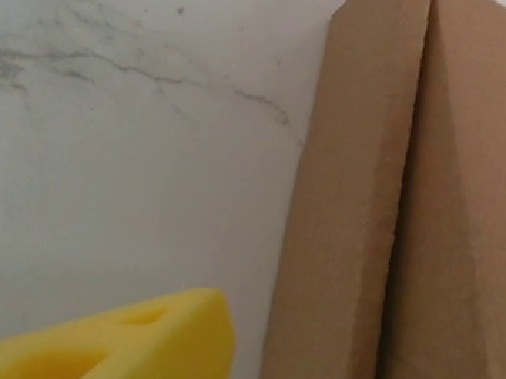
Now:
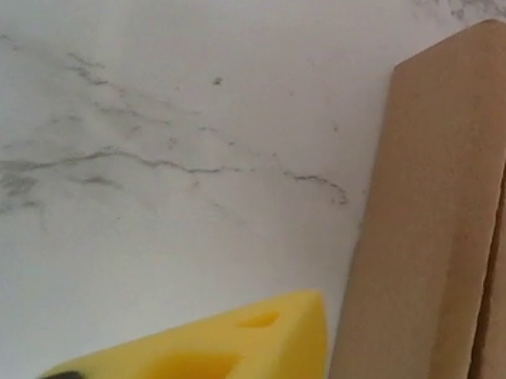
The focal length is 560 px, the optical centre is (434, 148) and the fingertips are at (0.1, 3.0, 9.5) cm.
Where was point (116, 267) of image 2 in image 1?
[89, 148]
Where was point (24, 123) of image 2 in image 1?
[15, 20]
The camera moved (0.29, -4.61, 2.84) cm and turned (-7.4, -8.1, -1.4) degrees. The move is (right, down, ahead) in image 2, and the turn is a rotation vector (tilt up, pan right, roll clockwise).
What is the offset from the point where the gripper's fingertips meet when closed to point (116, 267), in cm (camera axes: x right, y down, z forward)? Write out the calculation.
Match in image 1: (89, 148)
Lens distortion: small
With the camera's turn undone = (89, 148) rotated by (7.4, 8.1, 1.4) degrees = (189, 71)
Shift in y = 71 - 267 = -196 px
Pixels from centre = 71 - 148 = -77 px
Depth = (focal length * move down - pixels from centre * move ahead) / shift = (560 * (-4.61) - (-77) * 2.84) / (-196) = (-2581.6 - (-218.68)) / (-196) = -2362.92 / (-196) = 12.1 cm
Right of the camera = (x - centre x) * depth / focal length = (116 - 434) * 12.1 / 560 = -6.9 cm
Down from the camera = (y - centre y) * depth / focal length = (267 - 148) * 12.1 / 560 = 2.6 cm
Offset = (right, down, depth) - fingertips = (-6.9, 2.6, 12.1) - (0.1, 3.0, 9.5) = (-7.0, -0.4, 2.6) cm
Between the fingers? no
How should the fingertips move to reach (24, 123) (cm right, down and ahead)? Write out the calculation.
Match in image 1: (15, 20)
Lens distortion: small
With the camera's turn undone = (15, 20) rotated by (7.4, 8.1, 1.4) degrees = (118, -53)
Shift in y = -53 - 123 = -176 px
Pixels from centre = -53 - 148 = -201 px
Depth = (focal length * move down - pixels from centre * move ahead) / shift = (560 * (-4.61) - (-201) * 2.84) / (-176) = (-2581.6 - (-570.84)) / (-176) = -2010.76 / (-176) = 11.4 cm
Right of the camera ~ -8.5 cm
Down from the camera ~ -0.5 cm
Offset = (right, down, depth) - fingertips = (-8.5, -0.5, 11.4) - (0.1, 3.0, 9.5) = (-8.6, -3.5, 1.9) cm
Between the fingers? no
